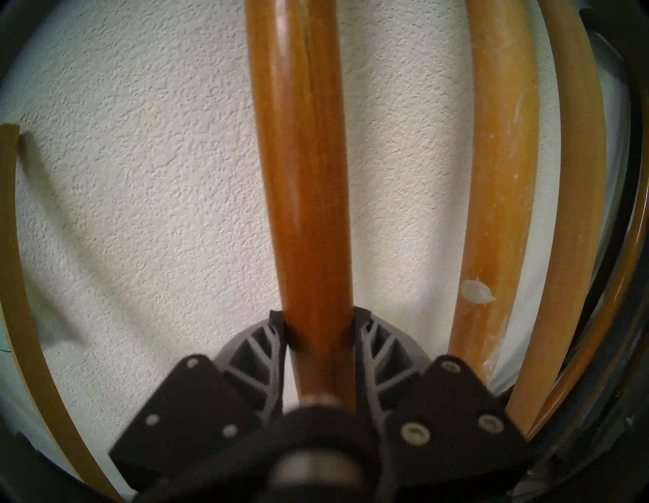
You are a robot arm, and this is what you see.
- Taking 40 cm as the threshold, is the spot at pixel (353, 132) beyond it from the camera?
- No.
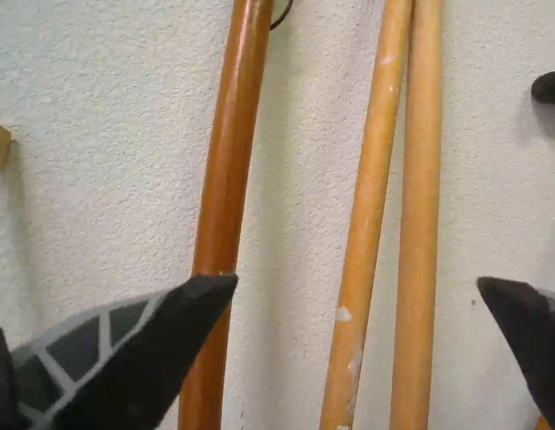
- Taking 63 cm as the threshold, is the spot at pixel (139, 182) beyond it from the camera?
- No.
